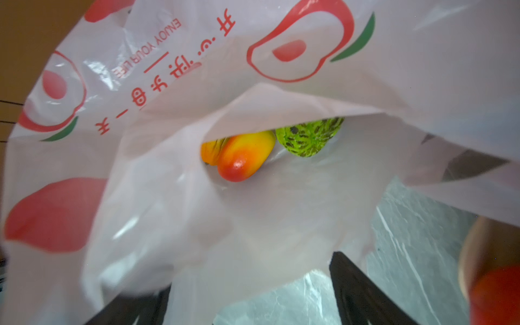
To face the green bumpy fruit head-on, the hand should translate 4.4 centimeters to the right and 2.9 centimeters up.
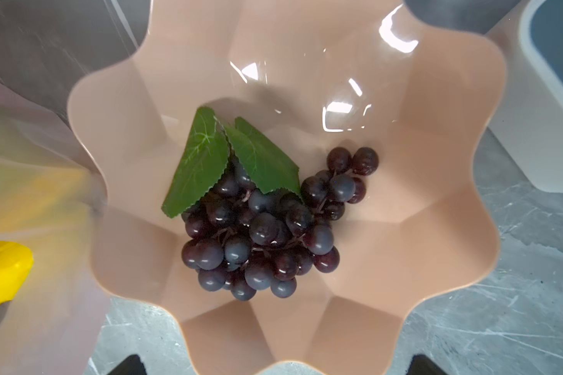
To face the beige plate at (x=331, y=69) head-on, the hand should translate 3.5 centimeters to the right and 9.6 centimeters up.
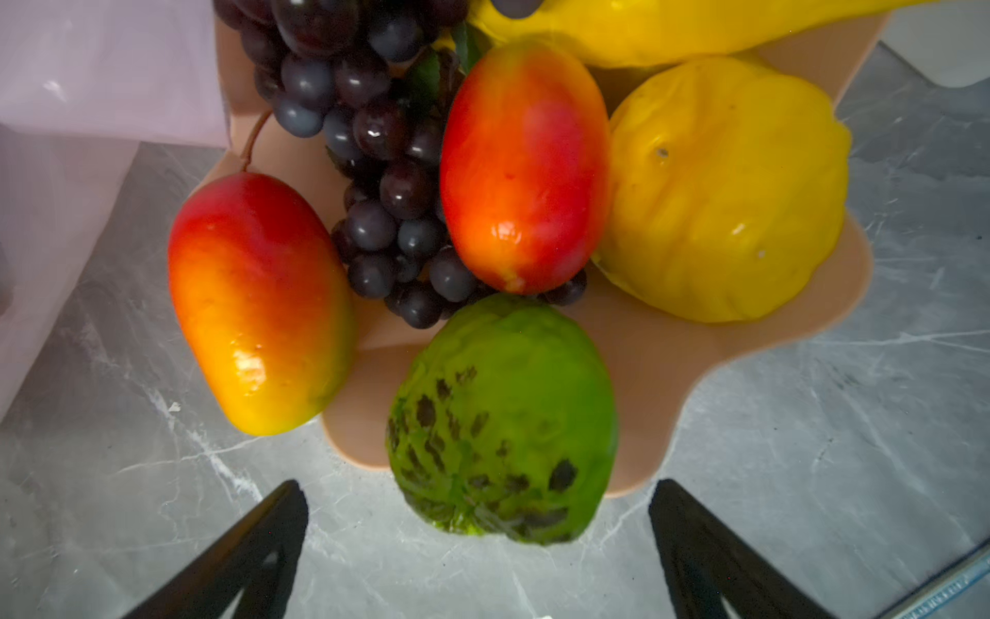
To face the heaped beige plate at (x=686, y=353) head-on, the hand should translate 7.8 centimeters to the right and 1.0 centimeters up.
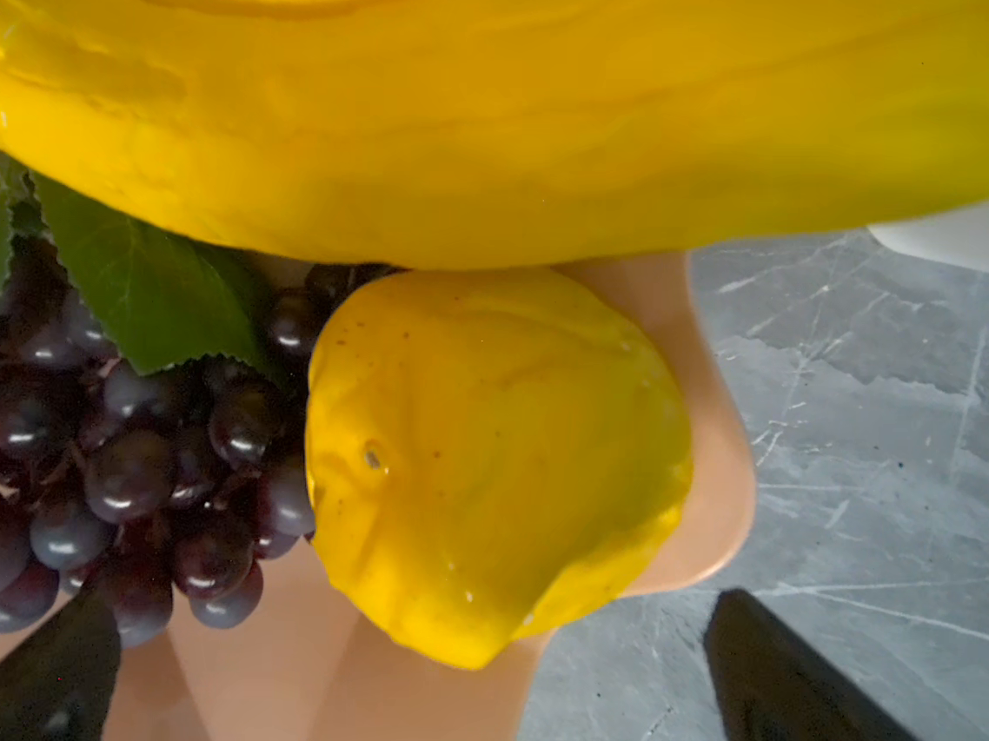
To face the lemon at (x=500, y=457) head-on, the hand should translate 1.2 centimeters to the right and 2.4 centimeters up.
